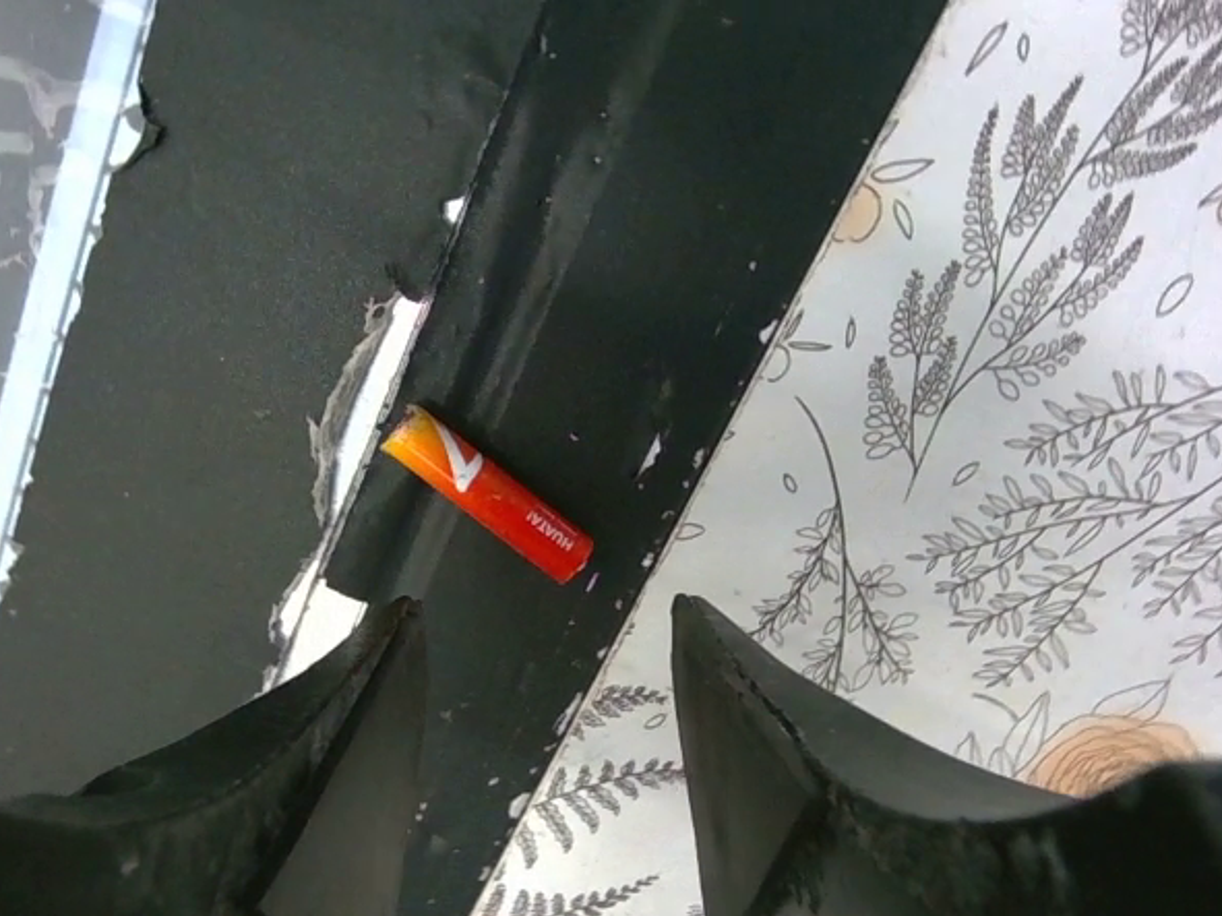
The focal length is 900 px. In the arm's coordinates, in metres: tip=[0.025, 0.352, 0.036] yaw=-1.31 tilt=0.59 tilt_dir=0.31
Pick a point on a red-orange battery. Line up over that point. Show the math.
Red-orange battery: pixel (424, 445)
Going straight down, the gripper lands at: (552, 567)
Error right in the image ≈ -0.023 m
Error up in the image ≈ 0.024 m
Image right, in the arm's axes = (cos(yaw), sin(yaw)) = (cos(-1.31), sin(-1.31)) = (0.258, -0.966)
Image up, in the arm's axes = (-sin(yaw), cos(yaw)) = (0.966, 0.258)
Move = error right * image right + error up * image up = -0.023 * (0.258, -0.966) + 0.024 * (0.966, 0.258) = (0.017, 0.028) m
New position = tip + move = (0.025, 0.352) + (0.017, 0.028) = (0.042, 0.380) m
Length of the move = sqrt(0.017^2 + 0.028^2) = 0.033 m
Lined up before the move (within 0.02 m)? 0.033 >= 0.02, so no
